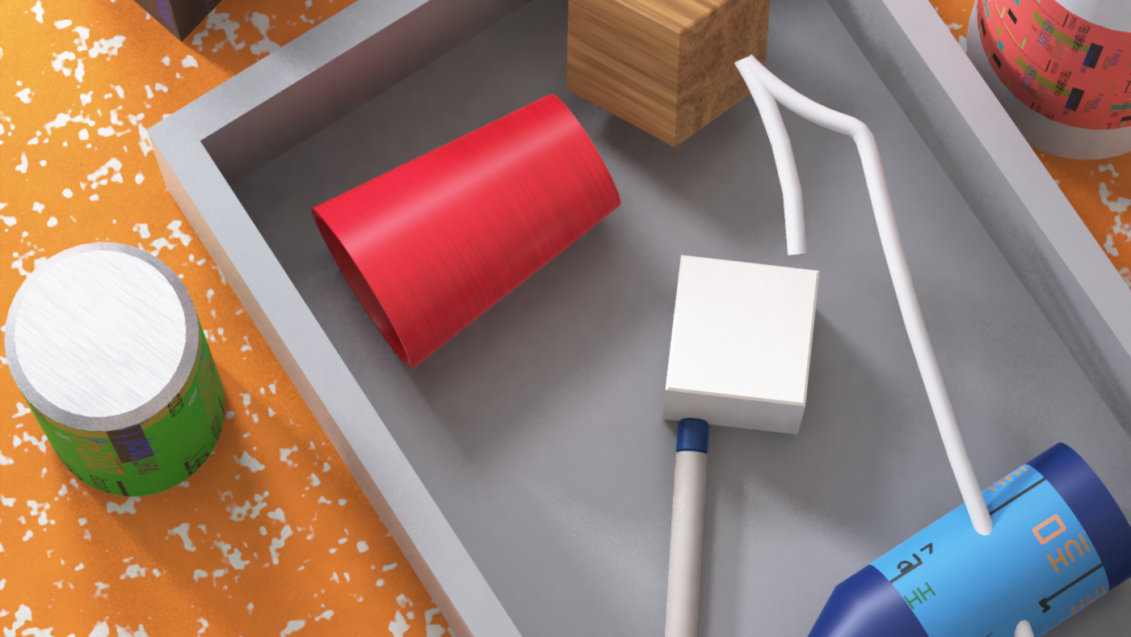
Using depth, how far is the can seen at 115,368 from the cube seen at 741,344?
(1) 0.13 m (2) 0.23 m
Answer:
2
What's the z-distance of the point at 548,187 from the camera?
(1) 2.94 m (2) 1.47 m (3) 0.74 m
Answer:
2
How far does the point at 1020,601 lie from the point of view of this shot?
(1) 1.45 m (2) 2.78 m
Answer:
1
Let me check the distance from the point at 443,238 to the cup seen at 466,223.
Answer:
0.01 m
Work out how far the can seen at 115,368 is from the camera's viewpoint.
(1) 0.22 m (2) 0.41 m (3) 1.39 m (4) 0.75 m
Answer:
3
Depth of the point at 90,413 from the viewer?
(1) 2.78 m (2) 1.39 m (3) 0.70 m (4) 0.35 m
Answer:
2
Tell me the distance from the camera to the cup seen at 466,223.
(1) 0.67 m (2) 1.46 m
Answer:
2
